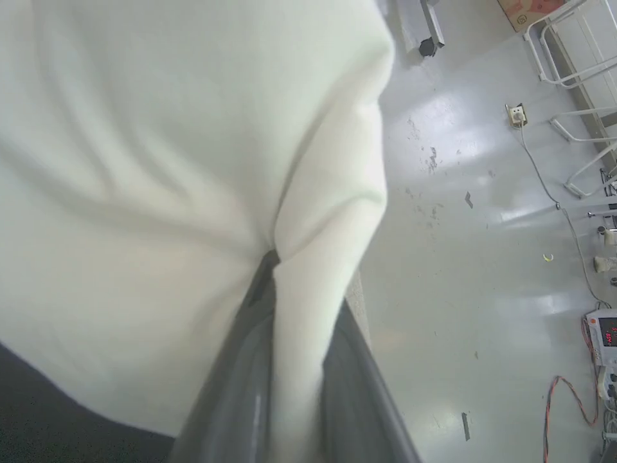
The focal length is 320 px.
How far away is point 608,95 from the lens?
7.398ft

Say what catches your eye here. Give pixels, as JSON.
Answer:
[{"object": "floor", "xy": [482, 225]}, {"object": "garment", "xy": [96, 160]}]

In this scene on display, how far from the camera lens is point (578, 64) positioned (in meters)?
2.201

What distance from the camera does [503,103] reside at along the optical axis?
1490 mm

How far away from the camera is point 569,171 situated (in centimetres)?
186.0

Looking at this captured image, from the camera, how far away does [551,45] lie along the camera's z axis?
2109mm

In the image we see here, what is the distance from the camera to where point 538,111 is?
1670 millimetres

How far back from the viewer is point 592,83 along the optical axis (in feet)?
7.165
